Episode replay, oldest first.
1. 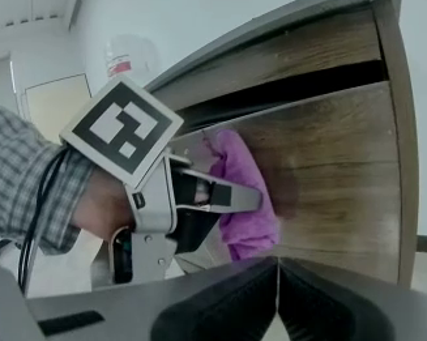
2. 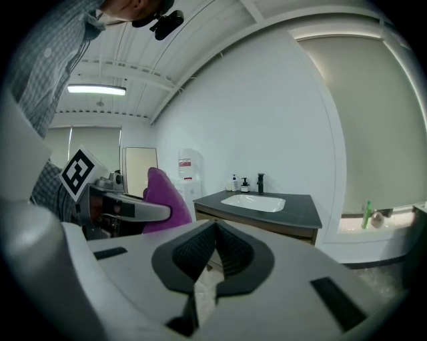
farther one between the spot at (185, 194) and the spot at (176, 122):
The spot at (176, 122).
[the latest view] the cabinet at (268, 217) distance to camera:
44 centimeters.
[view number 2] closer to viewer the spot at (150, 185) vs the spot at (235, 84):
The spot at (150, 185).
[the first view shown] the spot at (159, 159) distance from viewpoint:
15 centimeters.
